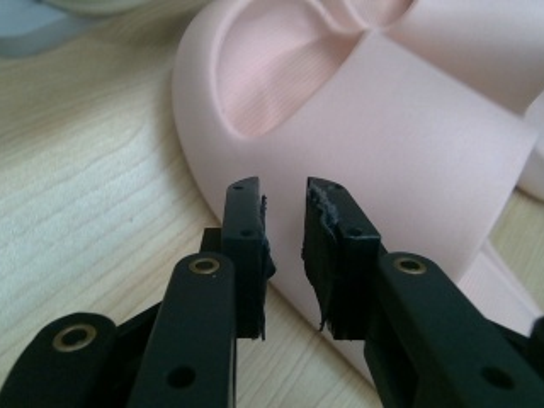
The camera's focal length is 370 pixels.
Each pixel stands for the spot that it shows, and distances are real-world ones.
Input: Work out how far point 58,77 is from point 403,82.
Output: around 5.4 in
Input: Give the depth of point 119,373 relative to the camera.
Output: around 2.3 in
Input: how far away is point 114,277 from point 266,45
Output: around 4.6 in
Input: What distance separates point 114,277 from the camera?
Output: around 5.2 in
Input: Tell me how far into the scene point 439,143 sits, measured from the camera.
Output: around 5.2 in
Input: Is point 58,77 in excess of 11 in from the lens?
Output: no
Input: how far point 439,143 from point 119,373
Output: around 4.7 in
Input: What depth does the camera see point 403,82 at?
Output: around 5.6 in
